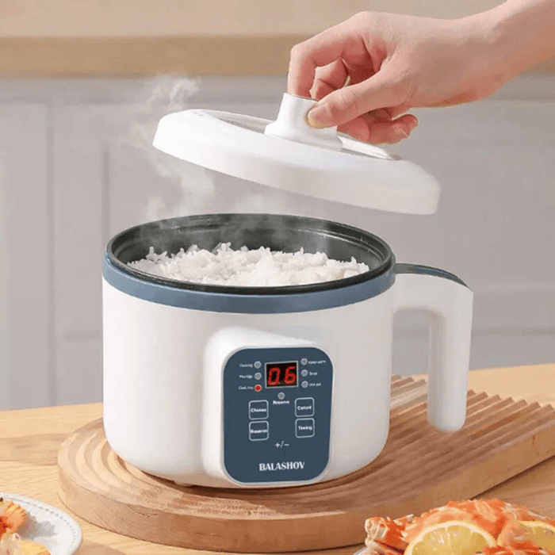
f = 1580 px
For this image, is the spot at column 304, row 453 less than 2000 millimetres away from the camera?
yep

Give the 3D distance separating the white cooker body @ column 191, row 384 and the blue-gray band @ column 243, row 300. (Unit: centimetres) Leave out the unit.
7.0

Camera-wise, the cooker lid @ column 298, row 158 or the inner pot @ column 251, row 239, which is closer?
cooker lid

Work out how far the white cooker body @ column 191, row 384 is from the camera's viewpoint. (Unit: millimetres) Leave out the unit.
1062

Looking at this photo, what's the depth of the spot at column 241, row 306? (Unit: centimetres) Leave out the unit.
104.3

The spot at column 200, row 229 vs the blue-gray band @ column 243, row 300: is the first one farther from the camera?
yep

